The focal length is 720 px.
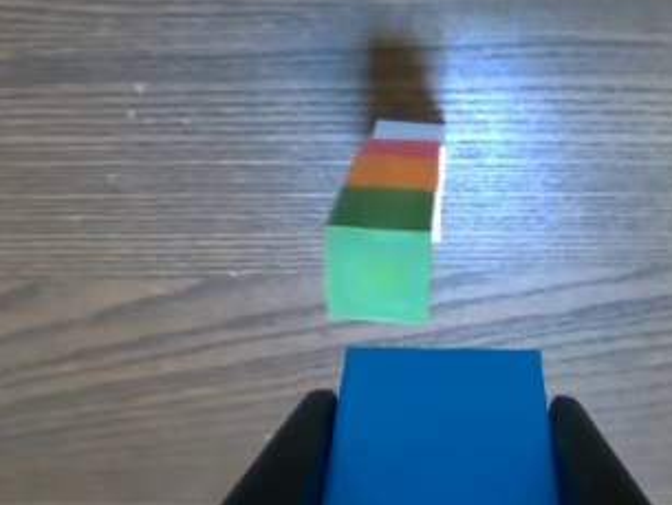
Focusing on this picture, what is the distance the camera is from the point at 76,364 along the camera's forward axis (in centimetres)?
33.2

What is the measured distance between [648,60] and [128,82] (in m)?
0.188

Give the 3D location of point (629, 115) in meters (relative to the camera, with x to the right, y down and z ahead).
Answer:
(0.107, -0.050, 0.249)

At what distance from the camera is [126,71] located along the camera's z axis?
10.62 inches

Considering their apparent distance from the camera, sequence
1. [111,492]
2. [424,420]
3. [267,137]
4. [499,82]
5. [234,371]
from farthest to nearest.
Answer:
[111,492] → [234,371] → [267,137] → [499,82] → [424,420]

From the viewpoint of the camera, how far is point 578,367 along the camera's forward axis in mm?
298

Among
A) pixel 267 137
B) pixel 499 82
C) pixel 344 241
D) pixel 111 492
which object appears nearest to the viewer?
pixel 344 241

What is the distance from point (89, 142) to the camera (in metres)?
0.284

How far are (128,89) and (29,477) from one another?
200 mm

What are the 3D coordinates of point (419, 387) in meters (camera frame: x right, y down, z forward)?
(0.010, 0.016, 0.087)

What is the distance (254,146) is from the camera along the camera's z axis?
27.6 cm

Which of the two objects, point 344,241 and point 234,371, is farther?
point 234,371

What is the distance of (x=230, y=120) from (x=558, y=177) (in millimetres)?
124

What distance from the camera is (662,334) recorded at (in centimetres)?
28.6

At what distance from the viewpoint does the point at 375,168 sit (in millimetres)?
206

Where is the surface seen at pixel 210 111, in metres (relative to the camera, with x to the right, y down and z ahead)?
(-0.045, -0.052, 0.272)

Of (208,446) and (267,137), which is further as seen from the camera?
(208,446)

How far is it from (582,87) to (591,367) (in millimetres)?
121

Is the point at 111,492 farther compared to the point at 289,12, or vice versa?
the point at 111,492

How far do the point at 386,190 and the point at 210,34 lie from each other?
108mm

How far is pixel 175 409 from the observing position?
33.5cm

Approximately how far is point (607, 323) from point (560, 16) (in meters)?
0.126

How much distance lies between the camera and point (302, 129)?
0.885ft
